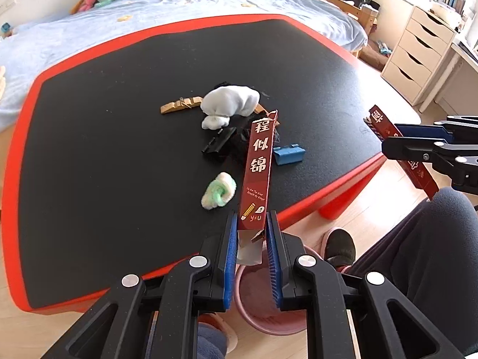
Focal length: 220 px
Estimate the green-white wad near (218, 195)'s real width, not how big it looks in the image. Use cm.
That'd be about 2.5 cm.

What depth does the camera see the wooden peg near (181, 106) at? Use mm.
271 mm, roughly.

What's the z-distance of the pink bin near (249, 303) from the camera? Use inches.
Looks like 20.5 in.

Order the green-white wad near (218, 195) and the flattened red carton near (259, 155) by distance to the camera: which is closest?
Closer: the flattened red carton

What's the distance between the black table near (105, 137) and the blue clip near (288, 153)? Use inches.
That's roughly 8.9 in.

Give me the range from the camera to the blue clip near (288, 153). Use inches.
9.4 in.

